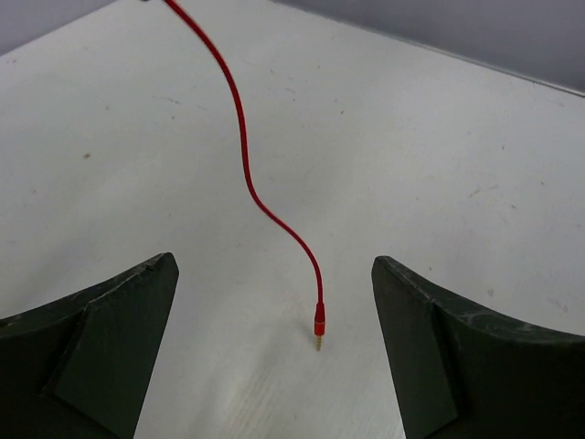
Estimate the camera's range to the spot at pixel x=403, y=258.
11.5 in
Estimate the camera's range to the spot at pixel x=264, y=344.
9.8 in
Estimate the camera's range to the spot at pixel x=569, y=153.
14.8 in
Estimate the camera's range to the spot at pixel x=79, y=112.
15.0 in
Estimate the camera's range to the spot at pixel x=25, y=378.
2.6 in
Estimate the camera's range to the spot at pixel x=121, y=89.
16.1 in
